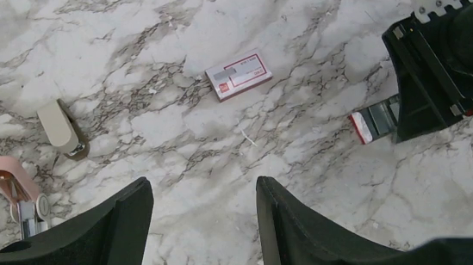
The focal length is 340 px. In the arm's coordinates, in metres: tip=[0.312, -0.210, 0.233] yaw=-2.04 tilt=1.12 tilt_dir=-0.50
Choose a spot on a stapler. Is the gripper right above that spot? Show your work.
Stapler: pixel (18, 193)
Where the gripper would land: (200, 209)
Gap right in the image ≈ -0.175 m
Gap up in the image ≈ 0.014 m
Image right, in the arm's axes = (cos(yaw), sin(yaw)) = (cos(-2.04), sin(-2.04)) = (-0.452, -0.892)
Image up, in the arm's axes = (-sin(yaw), cos(yaw)) = (0.892, -0.452)
Move = gap right × image right + gap up × image up = -0.175 × (-0.452, -0.892) + 0.014 × (0.892, -0.452) = (0.092, 0.150) m
Target = tip + move = (0.312, -0.210) + (0.092, 0.150) = (0.404, -0.060) m
Length of the move = √(0.092² + 0.150²) = 0.176 m
Lined up (within 0.02 m)? 0.176 ≥ 0.02, so no
